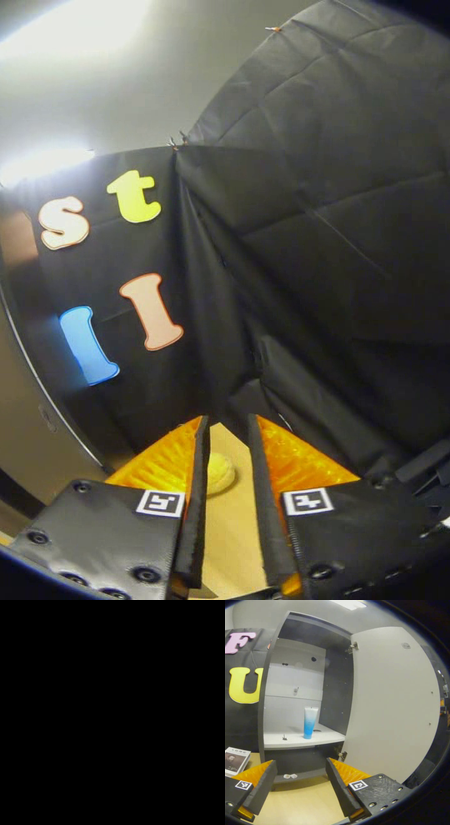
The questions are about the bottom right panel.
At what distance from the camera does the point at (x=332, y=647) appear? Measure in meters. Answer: 0.606 meters
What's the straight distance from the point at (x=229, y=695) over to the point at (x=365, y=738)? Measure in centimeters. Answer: 93.0 centimeters
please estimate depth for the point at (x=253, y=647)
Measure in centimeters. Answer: 50.3 centimeters
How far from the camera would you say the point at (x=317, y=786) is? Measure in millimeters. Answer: 444 millimeters
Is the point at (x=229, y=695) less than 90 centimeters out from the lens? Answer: yes
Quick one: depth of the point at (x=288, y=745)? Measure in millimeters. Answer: 300 millimeters
